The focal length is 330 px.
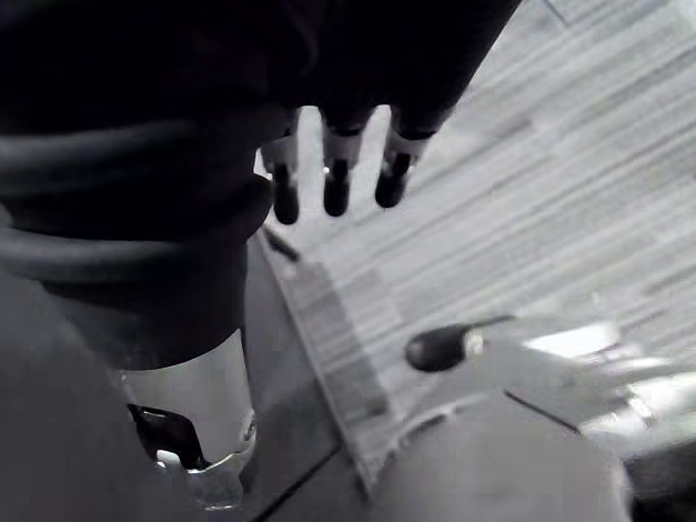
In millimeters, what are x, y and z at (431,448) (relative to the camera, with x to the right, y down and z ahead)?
(26, 59, 105)

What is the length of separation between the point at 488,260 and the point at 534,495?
1.719 feet

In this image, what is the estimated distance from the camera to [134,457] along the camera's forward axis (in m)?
0.15

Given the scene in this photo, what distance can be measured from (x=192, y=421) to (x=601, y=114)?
2.362 ft

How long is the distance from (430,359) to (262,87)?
22.26 inches

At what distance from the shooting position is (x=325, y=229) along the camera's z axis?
0.68 m

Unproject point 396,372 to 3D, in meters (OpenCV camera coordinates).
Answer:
(0.085, 0.193, 0.575)

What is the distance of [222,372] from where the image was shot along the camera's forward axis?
6.8 cm

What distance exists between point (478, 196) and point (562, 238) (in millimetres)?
146

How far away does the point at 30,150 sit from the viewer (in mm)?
39

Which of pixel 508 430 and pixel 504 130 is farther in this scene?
pixel 504 130

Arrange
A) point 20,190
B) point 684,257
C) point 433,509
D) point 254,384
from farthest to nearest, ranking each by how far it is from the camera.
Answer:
point 684,257 > point 254,384 > point 433,509 > point 20,190

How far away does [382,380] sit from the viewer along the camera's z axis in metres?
0.58

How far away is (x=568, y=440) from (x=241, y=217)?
4.29 inches

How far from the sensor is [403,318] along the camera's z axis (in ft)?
1.94

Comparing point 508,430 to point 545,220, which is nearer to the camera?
point 508,430

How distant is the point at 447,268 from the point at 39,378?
0.54 metres

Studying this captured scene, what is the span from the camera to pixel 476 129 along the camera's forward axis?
62.6 centimetres

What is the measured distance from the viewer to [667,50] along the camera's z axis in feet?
1.81

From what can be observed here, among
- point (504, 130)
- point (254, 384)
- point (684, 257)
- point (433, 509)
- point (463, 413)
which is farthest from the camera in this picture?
point (504, 130)

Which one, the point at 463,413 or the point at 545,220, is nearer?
the point at 463,413

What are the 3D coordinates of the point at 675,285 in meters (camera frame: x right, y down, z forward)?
(0.468, 0.036, 0.482)

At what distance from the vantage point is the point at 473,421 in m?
0.11
